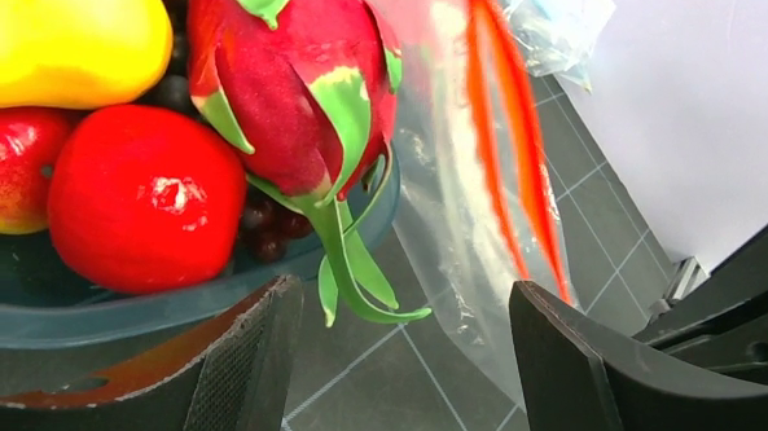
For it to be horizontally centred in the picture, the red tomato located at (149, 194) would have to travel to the right.
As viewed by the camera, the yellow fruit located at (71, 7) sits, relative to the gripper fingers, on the left.
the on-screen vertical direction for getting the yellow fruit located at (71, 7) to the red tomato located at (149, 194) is down
